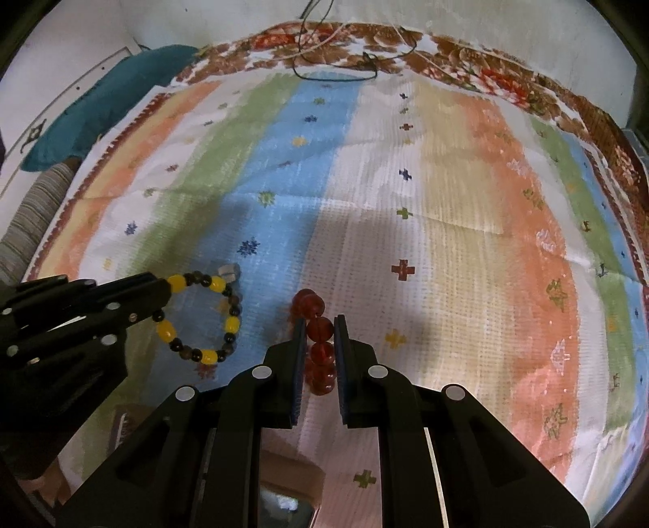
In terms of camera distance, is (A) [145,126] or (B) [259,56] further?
(B) [259,56]

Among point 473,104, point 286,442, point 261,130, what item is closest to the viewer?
point 286,442

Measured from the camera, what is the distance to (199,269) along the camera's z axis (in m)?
0.22

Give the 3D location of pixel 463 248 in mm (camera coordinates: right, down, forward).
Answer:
(131, -16, 209)

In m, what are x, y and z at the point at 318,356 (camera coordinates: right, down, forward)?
(-0.003, 0.044, 0.115)

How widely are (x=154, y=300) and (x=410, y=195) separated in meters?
0.24

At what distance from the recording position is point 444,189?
0.24 m

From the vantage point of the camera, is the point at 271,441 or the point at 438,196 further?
the point at 438,196

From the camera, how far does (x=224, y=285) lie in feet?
0.66

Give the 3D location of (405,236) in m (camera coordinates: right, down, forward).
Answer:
(0.074, -0.027, 0.218)

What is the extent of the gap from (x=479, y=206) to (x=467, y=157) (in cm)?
9.4

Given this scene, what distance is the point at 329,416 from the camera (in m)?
0.16

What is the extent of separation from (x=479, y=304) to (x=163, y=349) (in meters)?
0.28

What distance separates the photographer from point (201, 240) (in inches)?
9.34

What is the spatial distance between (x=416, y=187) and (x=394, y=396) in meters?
0.23

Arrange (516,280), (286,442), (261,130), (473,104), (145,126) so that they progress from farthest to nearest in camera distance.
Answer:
(145,126) > (473,104) > (261,130) > (516,280) > (286,442)

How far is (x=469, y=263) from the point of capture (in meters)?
0.20

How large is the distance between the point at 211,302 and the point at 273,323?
0.202ft

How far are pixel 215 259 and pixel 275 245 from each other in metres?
0.06

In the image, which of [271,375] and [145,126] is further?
[145,126]

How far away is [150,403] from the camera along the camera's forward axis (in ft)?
0.51

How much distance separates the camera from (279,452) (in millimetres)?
146

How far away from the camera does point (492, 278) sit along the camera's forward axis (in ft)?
0.63
